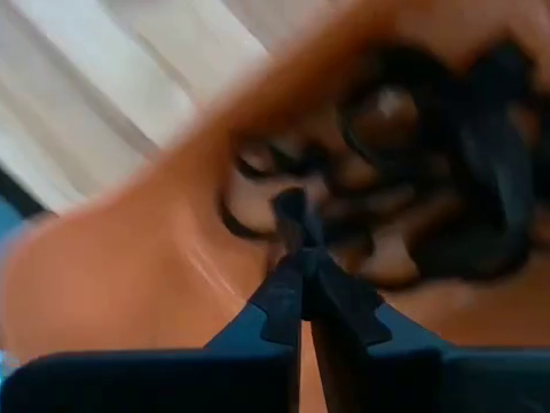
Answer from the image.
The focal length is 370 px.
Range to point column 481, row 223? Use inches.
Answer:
approximately 7.4 inches
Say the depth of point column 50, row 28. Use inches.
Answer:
approximately 8.6 inches
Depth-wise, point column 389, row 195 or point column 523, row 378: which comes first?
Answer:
point column 523, row 378
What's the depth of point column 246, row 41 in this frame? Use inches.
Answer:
approximately 8.0 inches
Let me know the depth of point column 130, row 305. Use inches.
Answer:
approximately 7.1 inches
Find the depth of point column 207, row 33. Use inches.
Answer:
approximately 8.1 inches
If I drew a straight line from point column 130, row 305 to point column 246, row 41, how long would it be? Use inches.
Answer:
approximately 5.9 inches
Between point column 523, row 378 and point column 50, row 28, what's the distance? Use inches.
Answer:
approximately 10.7 inches
